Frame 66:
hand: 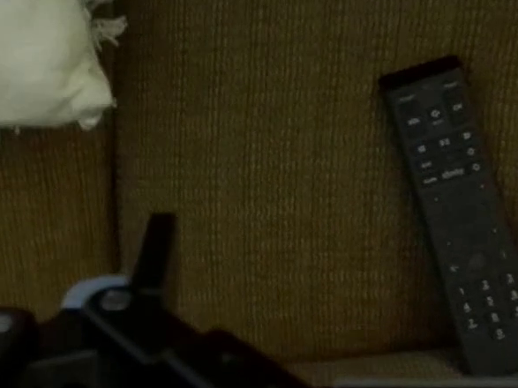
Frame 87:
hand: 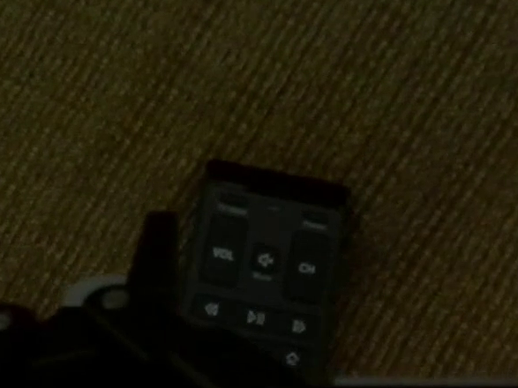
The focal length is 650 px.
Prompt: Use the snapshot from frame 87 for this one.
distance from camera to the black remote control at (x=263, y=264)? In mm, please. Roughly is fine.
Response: 189 millimeters

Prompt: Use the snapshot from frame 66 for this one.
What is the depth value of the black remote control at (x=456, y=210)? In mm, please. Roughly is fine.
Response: 365 millimeters

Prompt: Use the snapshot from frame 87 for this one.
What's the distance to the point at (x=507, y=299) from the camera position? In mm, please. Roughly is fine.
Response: 199 millimeters

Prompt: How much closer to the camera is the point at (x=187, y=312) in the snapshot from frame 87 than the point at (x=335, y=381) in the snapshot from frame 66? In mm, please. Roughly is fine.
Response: 199 millimeters

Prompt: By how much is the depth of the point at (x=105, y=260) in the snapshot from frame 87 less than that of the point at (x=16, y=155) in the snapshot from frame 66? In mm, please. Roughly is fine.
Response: 189 millimeters

